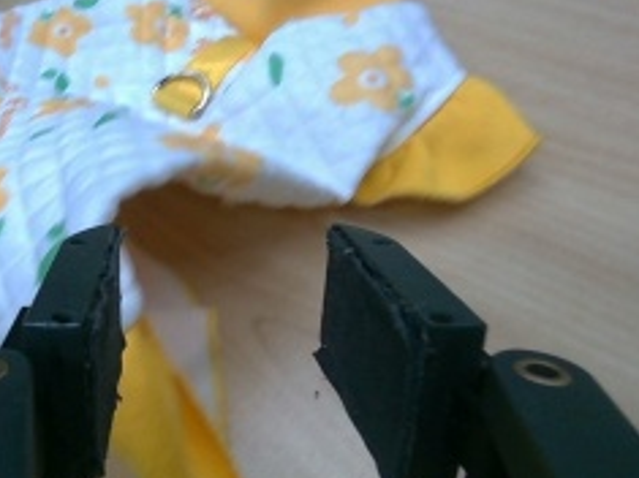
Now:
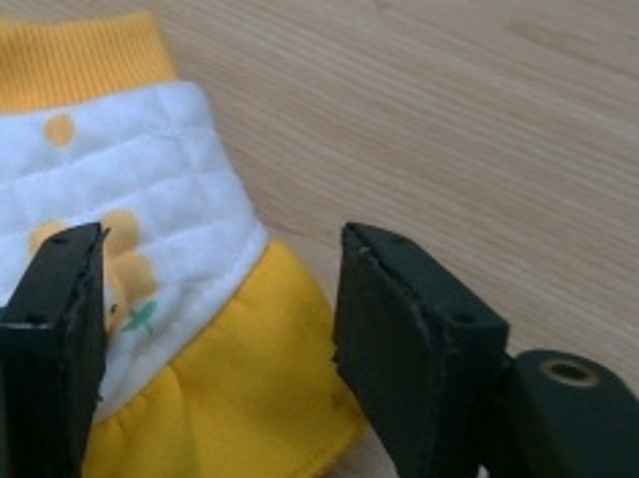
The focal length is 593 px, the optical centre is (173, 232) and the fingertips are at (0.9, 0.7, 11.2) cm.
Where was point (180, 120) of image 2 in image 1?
[415, 20]
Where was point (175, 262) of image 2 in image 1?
[418, 79]
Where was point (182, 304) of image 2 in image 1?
[423, 99]
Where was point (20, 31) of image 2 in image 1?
out of view
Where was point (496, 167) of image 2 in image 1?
[608, 58]
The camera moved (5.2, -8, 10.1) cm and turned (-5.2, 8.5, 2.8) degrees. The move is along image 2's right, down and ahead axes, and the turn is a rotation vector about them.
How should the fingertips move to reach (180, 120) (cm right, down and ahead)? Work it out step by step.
Match in image 1: (415, 20)
Lens distortion: small
Without the rotation = (415, 20) rotated by (5.2, -8.5, -2.8) degrees = (313, -41)
Shift in y = -41 − 120 = -161 px
Pixels from centre = -41 − 232 = -273 px
Depth = (focal length × move down − pixels from centre × move ahead) / shift = (593 × (-8) − (-273) × 10.1) / (-161) = (-4744 − (-2757.3)) / (-161) = -1986.7 / (-161) = 12.3 cm
Right of the camera = (x − centre x) × depth / focal length = (180 − 173) × 12.3 / 593 = 0.1 cm
Down from the camera = (y − centre y) × depth / focal length = (120 − 232) × 12.3 / 593 = -2.3 cm
From the fingertips = (right, down, depth) − fingertips = (0.1, -2.3, 12.3) − (0.9, 0.7, 11.2) = (-0.8, -3.0, 1.1) cm
If I closed now, would that point be between the fingertips? no
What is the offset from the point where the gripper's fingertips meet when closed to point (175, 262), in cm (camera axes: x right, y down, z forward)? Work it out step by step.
Match in image 1: (418, 79)
Lens distortion: small
Without the rotation = (418, 79) rotated by (5.2, -8.5, -2.8) degrees = (317, 19)
Shift in y = 19 − 262 = -243 px
Pixels from centre = 19 − 232 = -213 px
Depth = (focal length × move down − pixels from centre × move ahead) / shift = (593 × (-8) − (-213) × 10.1) / (-243) = (-4744 − (-2151.3)) / (-243) = -2592.7 / (-243) = 10.7 cm
Right of the camera = (x − centre x) × depth / focal length = (175 − 173) × 10.7 / 593 = 0.0 cm
Down from the camera = (y − centre y) × depth / focal length = (262 − 232) × 10.7 / 593 = 0.5 cm
From the fingertips = (right, down, depth) − fingertips = (0.0, 0.5, 10.7) − (0.9, 0.7, 11.2) = (-0.9, -0.2, -0.5) cm
If I closed now, would that point be between the fingertips? yes
